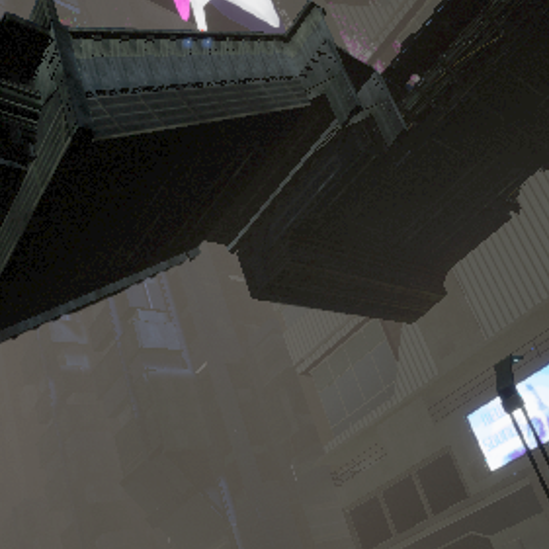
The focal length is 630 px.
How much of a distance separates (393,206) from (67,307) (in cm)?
737

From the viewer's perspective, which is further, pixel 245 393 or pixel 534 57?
pixel 245 393

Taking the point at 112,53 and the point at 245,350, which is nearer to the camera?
the point at 112,53

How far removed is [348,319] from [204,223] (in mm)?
21210

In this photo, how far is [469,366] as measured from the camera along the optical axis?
90.8 feet

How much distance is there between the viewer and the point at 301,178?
571 inches

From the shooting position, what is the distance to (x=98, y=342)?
49576mm

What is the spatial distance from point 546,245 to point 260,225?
599 inches

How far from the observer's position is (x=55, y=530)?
2250 inches

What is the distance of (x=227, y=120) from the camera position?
1022 centimetres

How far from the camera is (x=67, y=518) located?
52.2m

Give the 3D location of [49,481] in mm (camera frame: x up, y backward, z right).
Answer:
(-17190, -53159, -18038)

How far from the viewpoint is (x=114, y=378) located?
151 ft

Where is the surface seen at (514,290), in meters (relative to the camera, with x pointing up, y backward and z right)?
(-0.61, -26.11, 10.41)

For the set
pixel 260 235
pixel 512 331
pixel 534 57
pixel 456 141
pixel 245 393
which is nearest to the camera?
pixel 534 57

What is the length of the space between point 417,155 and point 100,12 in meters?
56.5

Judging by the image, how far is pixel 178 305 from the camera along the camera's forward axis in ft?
157

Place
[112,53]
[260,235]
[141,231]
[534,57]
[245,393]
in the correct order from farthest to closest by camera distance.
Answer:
[245,393], [260,235], [534,57], [141,231], [112,53]

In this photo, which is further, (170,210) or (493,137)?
(493,137)

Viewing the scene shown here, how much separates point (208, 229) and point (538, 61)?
743 cm

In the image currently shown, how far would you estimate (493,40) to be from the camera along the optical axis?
11.9 metres

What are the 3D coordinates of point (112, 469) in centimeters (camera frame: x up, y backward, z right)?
(-1551, -5028, -1249)

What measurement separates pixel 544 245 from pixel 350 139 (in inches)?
606
